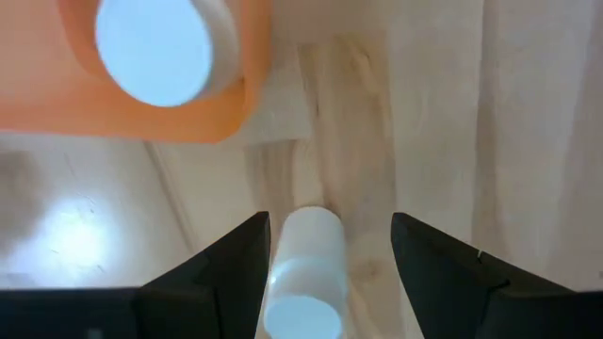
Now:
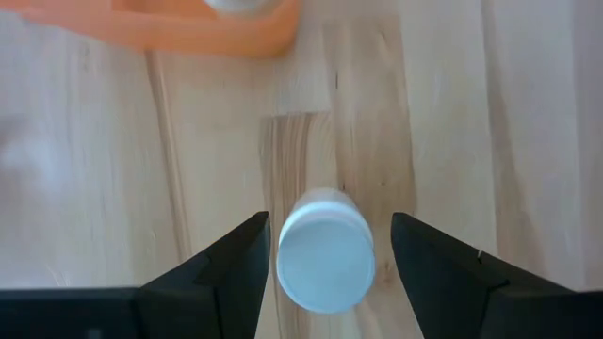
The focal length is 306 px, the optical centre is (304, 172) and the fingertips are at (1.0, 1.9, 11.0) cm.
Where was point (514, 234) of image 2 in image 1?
[489, 239]
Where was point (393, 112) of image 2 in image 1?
[377, 137]
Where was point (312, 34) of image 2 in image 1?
[288, 56]
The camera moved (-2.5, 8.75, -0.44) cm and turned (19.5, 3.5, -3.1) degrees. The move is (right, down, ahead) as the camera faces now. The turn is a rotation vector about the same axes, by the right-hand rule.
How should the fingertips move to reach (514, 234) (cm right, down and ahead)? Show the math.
In image 1: (489, 239)
Lens distortion: small
Corrected for the turn = (489, 239) rotated by (-19.5, -3.5, 3.1) degrees = (483, 368)
Parallax in y = 368 - 234 = 134 px
Pixels from centre = 368 - 172 = 196 px
Depth = (focal length × move down - pixels from centre × move ahead) / parallax = (306 × 8.75 - 196 × (-0.44)) / 134 = (2677.5 - (-86.24)) / 134 = 2763.74 / 134 = 20.6 cm
Right of the camera ≈ 14.4 cm
Down from the camera ≈ 4.3 cm
Offset = (right, down, depth) - fingertips = (14.4, 4.3, 20.6) - (1.0, 1.9, 11.0) = (13.4, 2.4, 9.6) cm
Between the fingers? no
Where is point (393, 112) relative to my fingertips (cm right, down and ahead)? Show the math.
In image 1: (377, 137)
Lens distortion: small
Corrected for the turn = (377, 137) rotated by (-19.5, -3.5, 3.1) degrees = (358, 246)
Parallax in y = 246 - 112 = 134 px
Pixels from centre = 246 - 172 = 74 px
Depth = (focal length × move down - pixels from centre × move ahead) / parallax = (306 × 8.75 - 74 × (-0.44)) / 134 = (2677.5 - (-32.56)) / 134 = 2710.06 / 134 = 20.2 cm
Right of the camera = (x - centre x) × depth / focal length = (393 - 304) × 20.2 / 306 = 5.9 cm
Down from the camera = (y - centre y) × depth / focal length = (112 - 172) × 20.2 / 306 = -4.0 cm
Offset = (right, down, depth) - fingertips = (5.9, -4.0, 20.2) - (1.0, 1.9, 11.0) = (4.9, -5.9, 9.2) cm
Between the fingers? no
